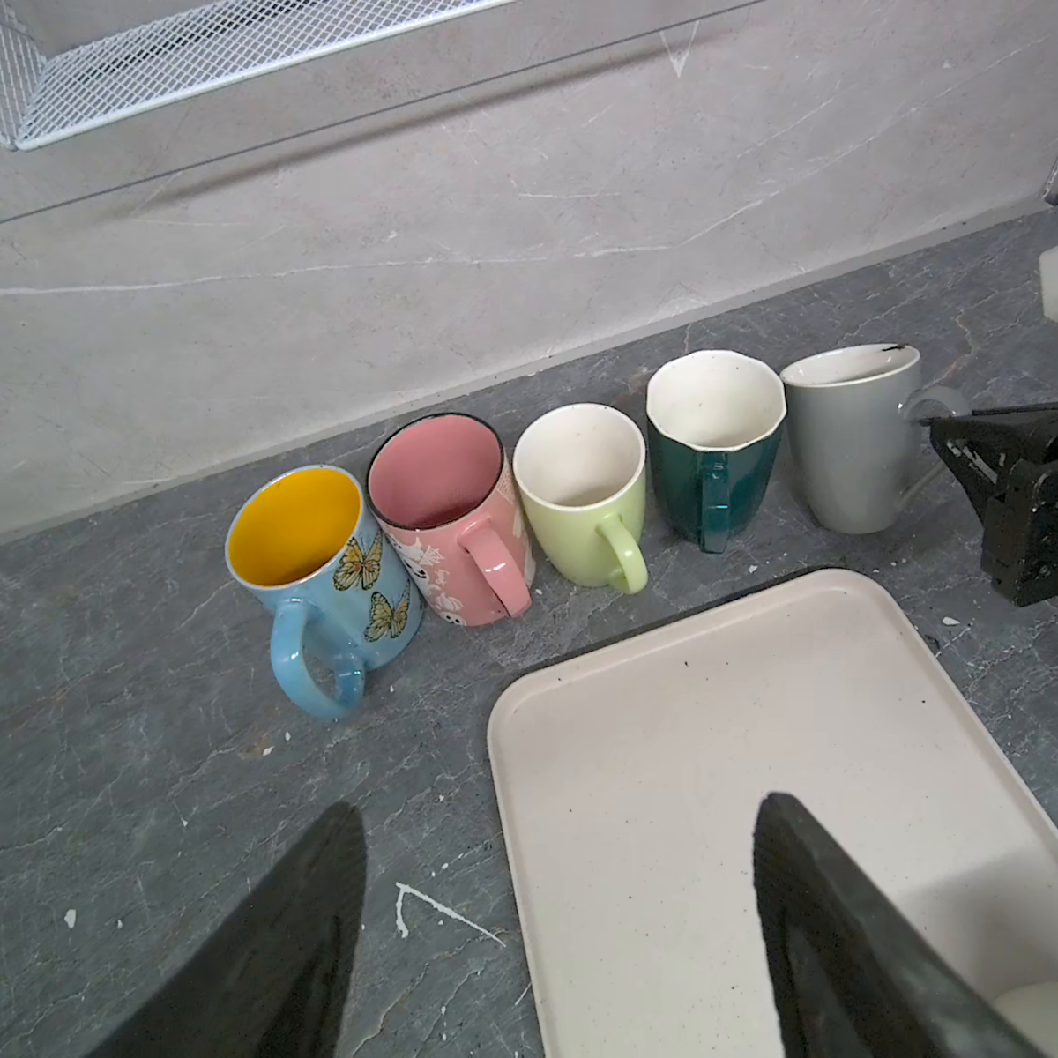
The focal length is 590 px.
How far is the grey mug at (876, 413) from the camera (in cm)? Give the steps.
Physical span ≈ 10.7 cm
Edges: (858, 345), (902, 509)
Span in the image = √((902 − 858)² + (509 − 345)²) = 170 px
Distance from the camera = focal length × physical span ÷ span in the image = 590 × 10.7 ÷ 170 = 37.1 cm
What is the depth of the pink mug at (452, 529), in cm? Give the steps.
Physical span ≈ 13.5 cm
Edges: (421, 418), (479, 624)
Span in the image = √((479 − 421)² + (624 − 418)²) = 214 px
Distance from the camera = focal length × physical span ÷ span in the image = 590 × 13.5 ÷ 214 = 37.2 cm
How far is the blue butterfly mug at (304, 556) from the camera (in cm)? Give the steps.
Physical span ≈ 12.9 cm
Edges: (265, 486), (367, 671)
Span in the image = √((367 − 265)² + (671 − 486)²) = 211 px
Distance from the camera = focal length × physical span ÷ span in the image = 590 × 12.9 ÷ 211 = 36.1 cm
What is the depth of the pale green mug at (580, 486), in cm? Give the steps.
Physical span ≈ 11.4 cm
Edges: (580, 404), (580, 584)
Span in the image = 584 − 404 = 180 px
Distance from the camera = focal length × physical span ÷ span in the image = 590 × 11.4 ÷ 180 = 37.4 cm
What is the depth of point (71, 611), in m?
0.490
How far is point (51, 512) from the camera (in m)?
0.597
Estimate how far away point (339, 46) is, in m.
0.313
